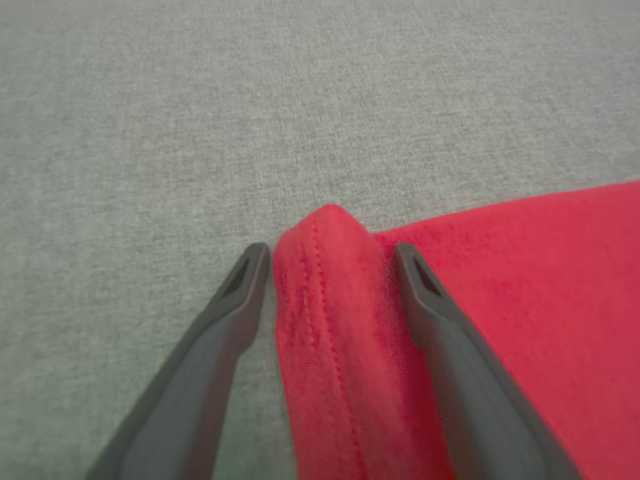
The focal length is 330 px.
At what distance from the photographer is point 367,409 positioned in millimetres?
84

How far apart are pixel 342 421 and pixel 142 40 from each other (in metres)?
0.173

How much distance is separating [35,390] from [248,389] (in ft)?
0.189

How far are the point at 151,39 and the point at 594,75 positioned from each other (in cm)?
20.4

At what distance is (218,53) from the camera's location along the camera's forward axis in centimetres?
14.3

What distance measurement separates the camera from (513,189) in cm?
11.3

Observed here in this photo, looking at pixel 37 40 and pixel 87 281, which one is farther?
pixel 37 40

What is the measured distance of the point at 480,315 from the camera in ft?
0.319

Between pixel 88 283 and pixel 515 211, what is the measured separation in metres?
0.140

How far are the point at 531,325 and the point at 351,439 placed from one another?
6.2 centimetres

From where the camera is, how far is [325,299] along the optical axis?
9.3cm

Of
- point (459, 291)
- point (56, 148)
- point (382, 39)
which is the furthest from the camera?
point (382, 39)

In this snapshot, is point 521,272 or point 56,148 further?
point 56,148

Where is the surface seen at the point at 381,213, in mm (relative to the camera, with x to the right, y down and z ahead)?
(21, -9, 110)

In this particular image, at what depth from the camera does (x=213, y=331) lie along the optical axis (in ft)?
0.239

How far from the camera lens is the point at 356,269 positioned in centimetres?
9.6

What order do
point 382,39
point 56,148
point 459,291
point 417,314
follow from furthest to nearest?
point 382,39, point 56,148, point 459,291, point 417,314

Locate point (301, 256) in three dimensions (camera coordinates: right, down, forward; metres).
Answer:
(-0.005, 0.005, 0.099)

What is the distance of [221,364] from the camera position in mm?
70

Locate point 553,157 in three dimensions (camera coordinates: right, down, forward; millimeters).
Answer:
(90, -32, 119)

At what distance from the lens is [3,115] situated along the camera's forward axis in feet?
0.427

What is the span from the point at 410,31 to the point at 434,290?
13.3 centimetres

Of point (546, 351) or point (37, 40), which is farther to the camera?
point (37, 40)
